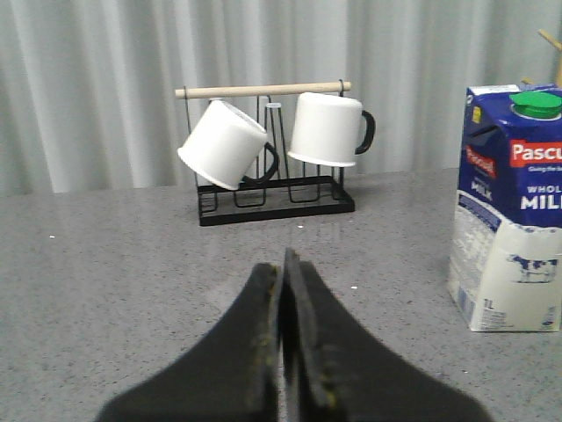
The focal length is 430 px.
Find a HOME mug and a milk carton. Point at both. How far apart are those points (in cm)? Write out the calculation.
HOME mug: at (226, 140), depth ≈ 53.5 cm
Milk carton: at (504, 283), depth ≈ 35.6 cm
Offset in the image plane ≈ 28.5 cm
Depth offset = 53.5 - 35.6 = 17.9 cm
Total distance = √(offset in the image plane² + depth offset²) = √(28.5² + 17.9²) = 33.7 cm
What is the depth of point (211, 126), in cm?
53.8
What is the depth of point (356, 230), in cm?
58.0
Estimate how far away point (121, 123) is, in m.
0.723
